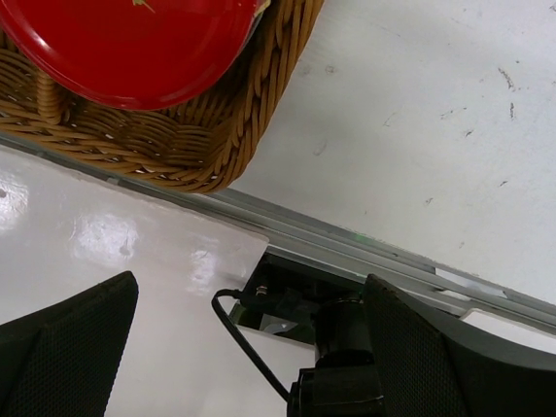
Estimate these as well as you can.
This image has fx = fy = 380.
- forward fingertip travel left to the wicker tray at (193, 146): 4.2 in
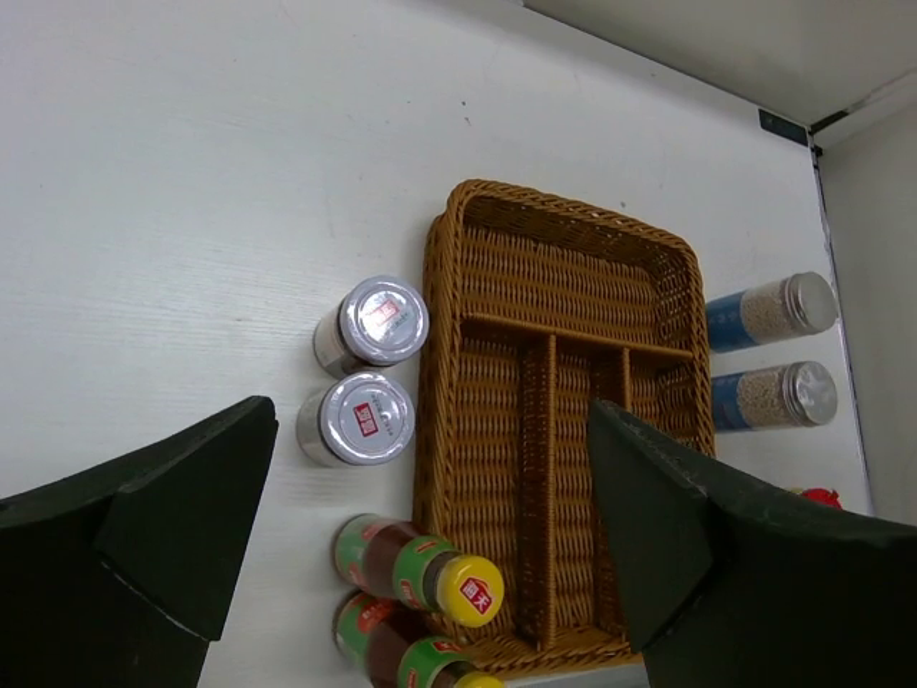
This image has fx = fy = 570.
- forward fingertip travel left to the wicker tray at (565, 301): 12.5 in
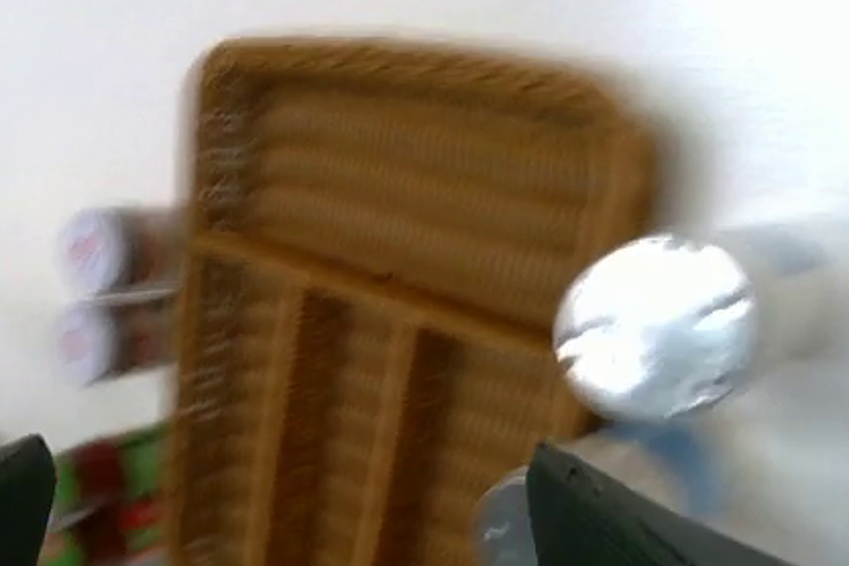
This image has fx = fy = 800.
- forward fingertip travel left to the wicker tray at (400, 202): 11.5 in
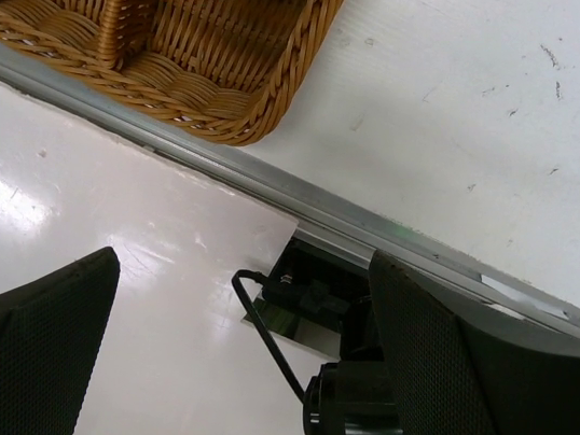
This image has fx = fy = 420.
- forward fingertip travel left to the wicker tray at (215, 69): 6.6 in
